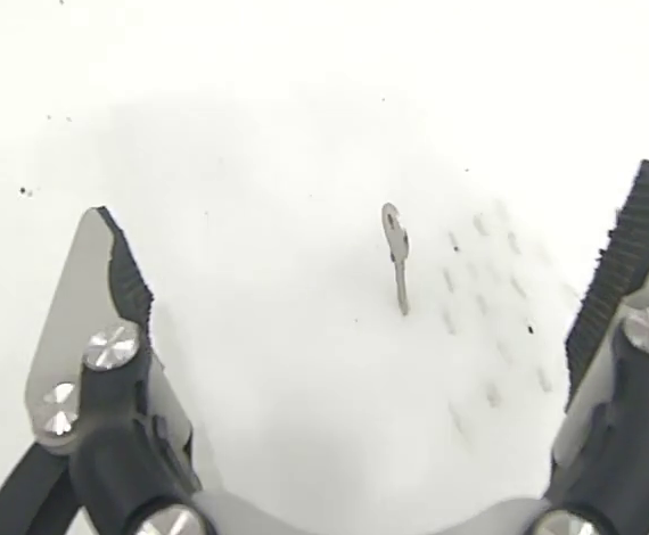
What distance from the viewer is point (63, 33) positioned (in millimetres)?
217

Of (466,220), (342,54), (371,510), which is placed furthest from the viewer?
(342,54)

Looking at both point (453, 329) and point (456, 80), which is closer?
point (453, 329)

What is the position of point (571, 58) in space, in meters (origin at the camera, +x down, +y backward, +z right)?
(-0.086, -0.209, 0.103)

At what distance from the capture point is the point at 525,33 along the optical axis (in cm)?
21.3

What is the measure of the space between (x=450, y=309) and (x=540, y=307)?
30 mm

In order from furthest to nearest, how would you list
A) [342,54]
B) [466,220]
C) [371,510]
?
[342,54]
[466,220]
[371,510]

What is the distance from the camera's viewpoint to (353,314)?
18.3cm

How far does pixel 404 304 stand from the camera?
0.595 feet

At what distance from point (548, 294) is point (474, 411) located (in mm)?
46

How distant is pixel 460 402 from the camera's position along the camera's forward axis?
0.573 ft

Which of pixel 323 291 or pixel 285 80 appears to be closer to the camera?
pixel 323 291

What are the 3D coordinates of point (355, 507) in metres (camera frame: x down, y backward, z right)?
(0.069, -0.169, 0.010)

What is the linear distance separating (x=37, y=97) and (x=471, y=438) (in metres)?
0.202

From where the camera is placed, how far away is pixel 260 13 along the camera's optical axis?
0.715 feet

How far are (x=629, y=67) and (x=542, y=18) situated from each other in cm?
4.1

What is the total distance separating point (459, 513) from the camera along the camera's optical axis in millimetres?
167

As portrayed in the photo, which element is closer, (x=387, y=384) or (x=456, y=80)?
(x=387, y=384)

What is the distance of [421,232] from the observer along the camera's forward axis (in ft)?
0.621

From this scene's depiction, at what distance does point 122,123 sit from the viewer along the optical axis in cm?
20.6

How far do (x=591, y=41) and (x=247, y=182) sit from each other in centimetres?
15.5

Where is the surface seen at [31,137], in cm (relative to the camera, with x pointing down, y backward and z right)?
(-5.0, -20.5, -11.2)

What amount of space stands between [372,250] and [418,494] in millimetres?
76
